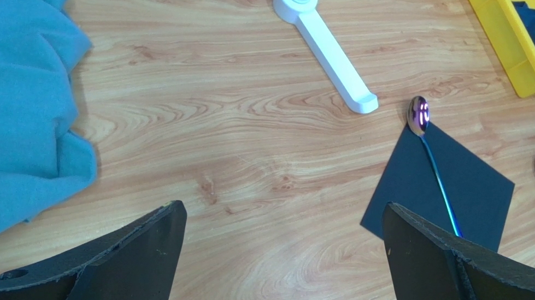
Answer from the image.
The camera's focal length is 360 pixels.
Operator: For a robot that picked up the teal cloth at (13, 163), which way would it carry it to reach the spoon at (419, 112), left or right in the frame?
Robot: right
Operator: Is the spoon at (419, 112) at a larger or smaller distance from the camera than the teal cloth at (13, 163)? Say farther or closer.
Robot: farther
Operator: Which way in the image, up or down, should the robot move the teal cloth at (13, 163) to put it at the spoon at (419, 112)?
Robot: up
